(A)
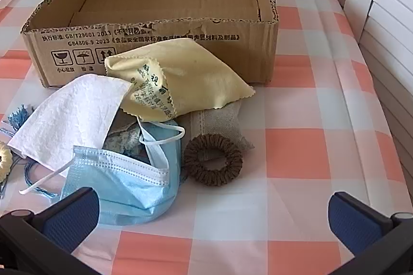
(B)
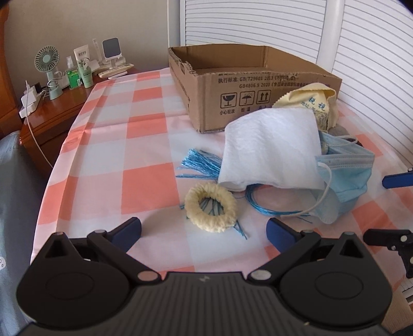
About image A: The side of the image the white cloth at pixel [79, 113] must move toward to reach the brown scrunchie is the right.
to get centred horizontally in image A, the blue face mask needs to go right.
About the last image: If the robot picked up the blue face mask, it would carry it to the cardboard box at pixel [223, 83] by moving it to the left in the frame.
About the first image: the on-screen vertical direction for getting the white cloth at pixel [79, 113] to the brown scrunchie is down
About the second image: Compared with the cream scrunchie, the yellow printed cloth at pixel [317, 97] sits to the right in the photo.
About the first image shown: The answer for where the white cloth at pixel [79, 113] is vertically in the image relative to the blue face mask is up.
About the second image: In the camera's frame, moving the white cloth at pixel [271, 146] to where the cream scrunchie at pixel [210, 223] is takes 6.2 cm to the left, 6.6 cm down and 3.5 cm back.
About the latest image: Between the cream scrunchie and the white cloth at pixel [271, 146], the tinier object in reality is the cream scrunchie.
